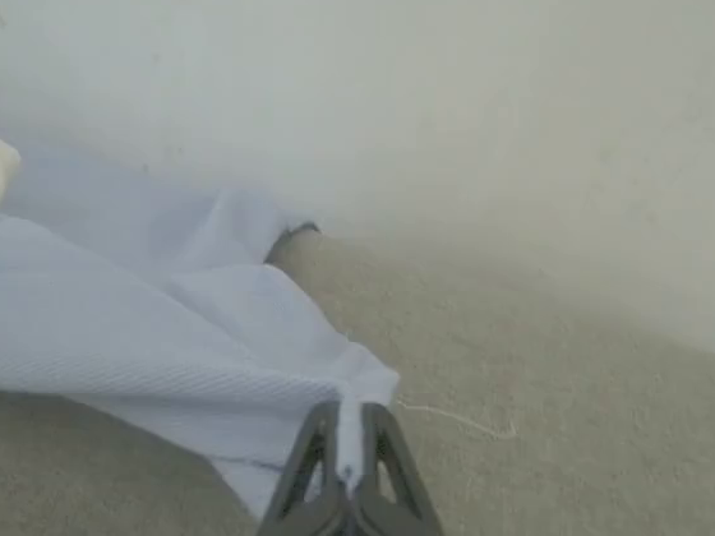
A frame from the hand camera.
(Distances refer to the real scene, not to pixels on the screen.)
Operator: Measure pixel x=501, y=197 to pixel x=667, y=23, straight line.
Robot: 14.0 cm
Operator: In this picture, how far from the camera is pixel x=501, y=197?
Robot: 43.7 cm
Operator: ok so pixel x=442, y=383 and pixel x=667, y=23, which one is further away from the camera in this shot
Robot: Pixel x=667, y=23
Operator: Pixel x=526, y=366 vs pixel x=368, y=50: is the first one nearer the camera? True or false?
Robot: True
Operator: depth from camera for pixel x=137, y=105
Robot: 45.0 cm
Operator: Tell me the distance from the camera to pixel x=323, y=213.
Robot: 48.0 cm
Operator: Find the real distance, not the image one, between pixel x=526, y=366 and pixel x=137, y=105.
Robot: 32.2 cm
